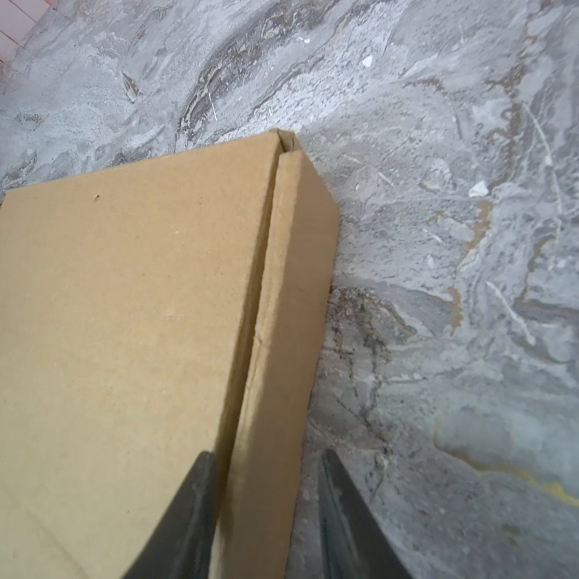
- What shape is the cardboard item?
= Flat and rectangular
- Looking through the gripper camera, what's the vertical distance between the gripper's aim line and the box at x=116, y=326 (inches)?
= up 0.4
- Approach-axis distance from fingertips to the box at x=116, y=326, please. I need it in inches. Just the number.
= 2.2
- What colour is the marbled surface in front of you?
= The marbled surface is mostly grey, with some white and brownish streaks.
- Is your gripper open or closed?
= It is open
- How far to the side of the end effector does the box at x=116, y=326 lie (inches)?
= left 2.5
